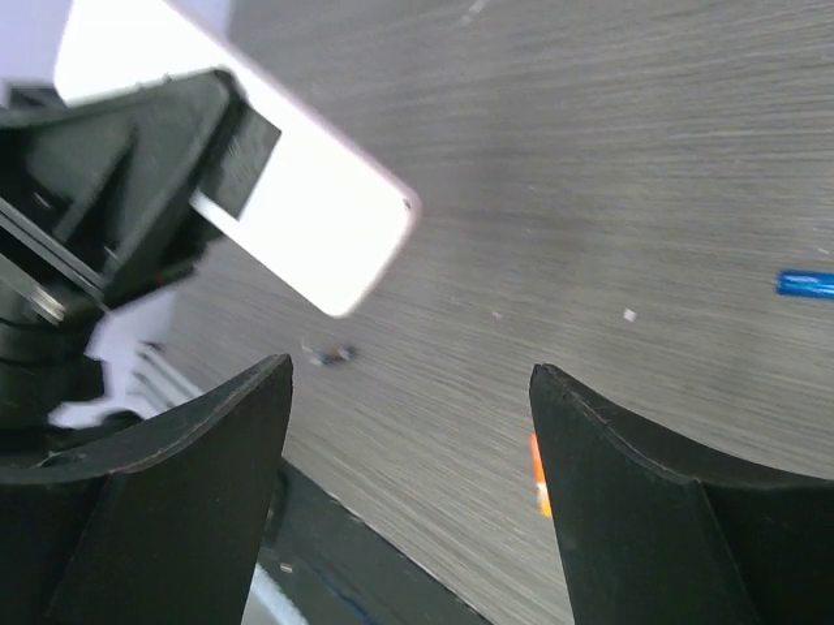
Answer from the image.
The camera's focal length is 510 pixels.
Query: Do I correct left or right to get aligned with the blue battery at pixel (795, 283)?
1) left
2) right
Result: 2
